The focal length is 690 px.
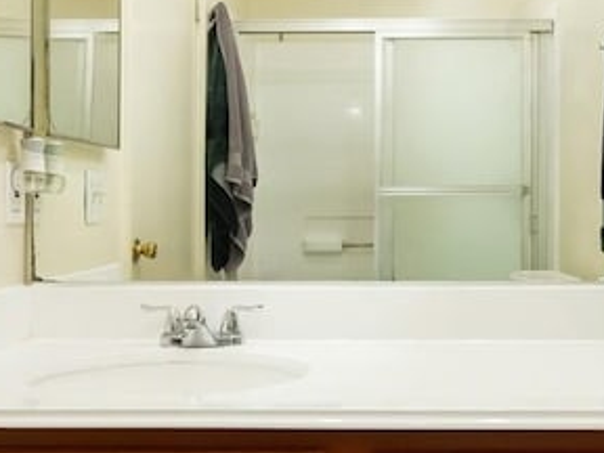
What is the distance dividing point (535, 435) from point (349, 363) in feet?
1.23

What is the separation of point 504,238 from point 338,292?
334 mm

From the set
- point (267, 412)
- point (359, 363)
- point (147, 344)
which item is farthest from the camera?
point (147, 344)

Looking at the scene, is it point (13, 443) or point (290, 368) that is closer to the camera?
point (13, 443)

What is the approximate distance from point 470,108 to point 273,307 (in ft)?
1.76

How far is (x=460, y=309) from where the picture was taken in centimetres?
127

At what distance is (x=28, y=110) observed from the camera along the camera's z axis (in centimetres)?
128

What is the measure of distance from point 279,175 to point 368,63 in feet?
0.91

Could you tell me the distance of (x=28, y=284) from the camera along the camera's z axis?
1341 millimetres

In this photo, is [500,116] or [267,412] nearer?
[267,412]

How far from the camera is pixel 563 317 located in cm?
126

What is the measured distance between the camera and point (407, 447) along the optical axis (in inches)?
31.1

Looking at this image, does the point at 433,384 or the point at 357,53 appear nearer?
the point at 433,384

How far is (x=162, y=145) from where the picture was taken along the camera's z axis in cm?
142

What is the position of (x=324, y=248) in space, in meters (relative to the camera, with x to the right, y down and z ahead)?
(0.05, 0.04, 1.34)

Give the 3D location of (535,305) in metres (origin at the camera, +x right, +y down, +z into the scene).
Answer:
(0.44, 0.15, 1.26)

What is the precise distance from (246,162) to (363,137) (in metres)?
0.23

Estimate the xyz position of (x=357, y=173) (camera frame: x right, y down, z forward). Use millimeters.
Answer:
(110, -103, 1333)

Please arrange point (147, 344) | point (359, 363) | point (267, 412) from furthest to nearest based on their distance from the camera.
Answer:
1. point (147, 344)
2. point (359, 363)
3. point (267, 412)

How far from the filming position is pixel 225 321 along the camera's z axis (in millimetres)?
1284

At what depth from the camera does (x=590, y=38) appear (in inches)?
51.3

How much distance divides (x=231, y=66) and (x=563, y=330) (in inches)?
32.0

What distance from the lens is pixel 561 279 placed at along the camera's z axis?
127 centimetres
